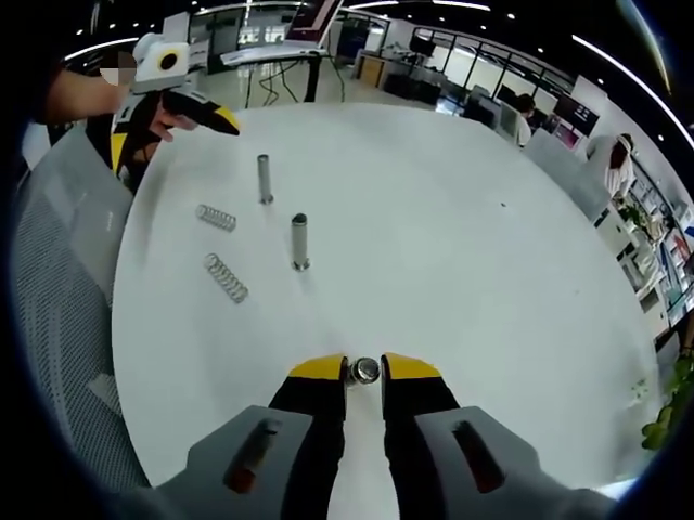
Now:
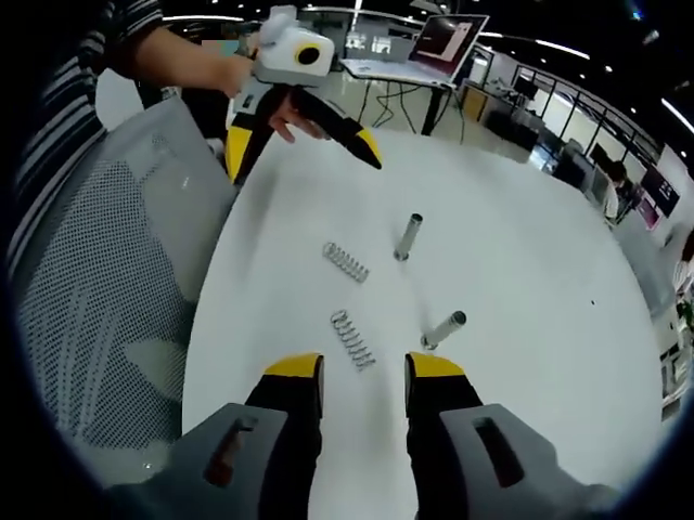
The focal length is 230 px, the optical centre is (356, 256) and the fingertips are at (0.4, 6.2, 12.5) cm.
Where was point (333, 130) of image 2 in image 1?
[197, 116]
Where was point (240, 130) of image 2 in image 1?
[118, 135]
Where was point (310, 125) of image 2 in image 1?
[181, 119]
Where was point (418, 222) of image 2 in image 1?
[266, 161]
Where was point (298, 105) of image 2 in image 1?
[168, 105]
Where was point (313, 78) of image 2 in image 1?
[176, 79]
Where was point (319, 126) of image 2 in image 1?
[187, 117]
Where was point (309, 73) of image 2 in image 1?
[171, 75]
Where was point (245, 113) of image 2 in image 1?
[123, 122]
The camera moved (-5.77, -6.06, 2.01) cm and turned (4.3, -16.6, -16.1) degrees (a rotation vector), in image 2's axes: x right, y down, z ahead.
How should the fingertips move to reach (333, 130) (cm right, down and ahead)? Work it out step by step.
In image 1: (197, 116)
Lens distortion: too large to triangulate
Depth ≈ 22.7 cm
Right of the camera ≈ -2.6 cm
Down from the camera ≈ -14.0 cm
Offset = (right, down, depth) − fingertips = (-2.6, -14.0, 22.7) − (0.4, 6.2, 12.5) = (-3.0, -20.2, 10.2) cm
Would the fingertips close on that exact spot? no
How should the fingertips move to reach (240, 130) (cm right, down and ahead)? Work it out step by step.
In image 1: (118, 135)
Lens distortion: too large to triangulate
Depth ≈ 14.6 cm
Right of the camera ≈ -9.3 cm
Down from the camera ≈ -10.1 cm
Offset = (right, down, depth) − fingertips = (-9.3, -10.1, 14.6) − (0.4, 6.2, 12.5) = (-9.7, -16.3, 2.1) cm
Would the fingertips close on that exact spot? no
